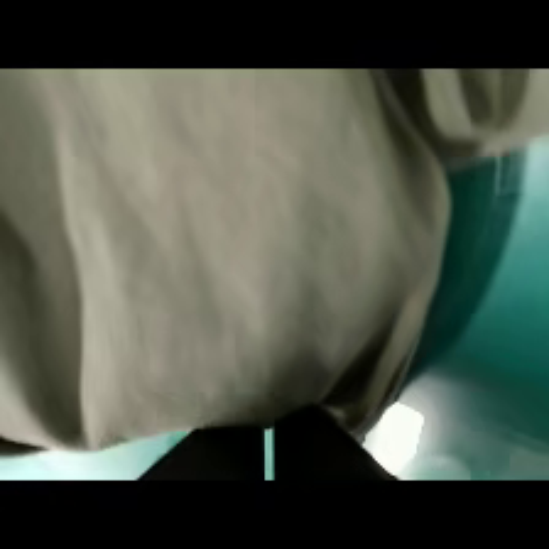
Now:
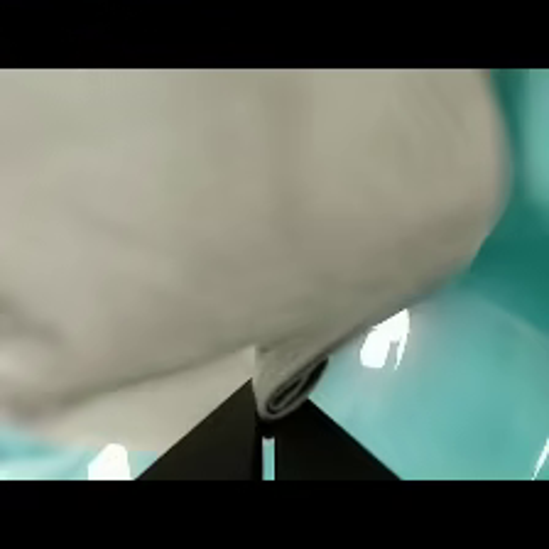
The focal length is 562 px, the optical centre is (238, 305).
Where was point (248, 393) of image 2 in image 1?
on the gripper
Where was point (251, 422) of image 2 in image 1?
on the gripper
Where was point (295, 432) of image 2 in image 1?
on the gripper
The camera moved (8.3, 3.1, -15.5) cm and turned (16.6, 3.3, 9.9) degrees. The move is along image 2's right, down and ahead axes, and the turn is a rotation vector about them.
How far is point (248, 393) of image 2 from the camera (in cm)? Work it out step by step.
Same point in image 1: it moves with the camera, so can't triangulate
Depth ≈ 15.2 cm
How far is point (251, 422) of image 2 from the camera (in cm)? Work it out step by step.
Same point in image 1: it moves with the camera, so can't triangulate
Depth ≈ 13.2 cm
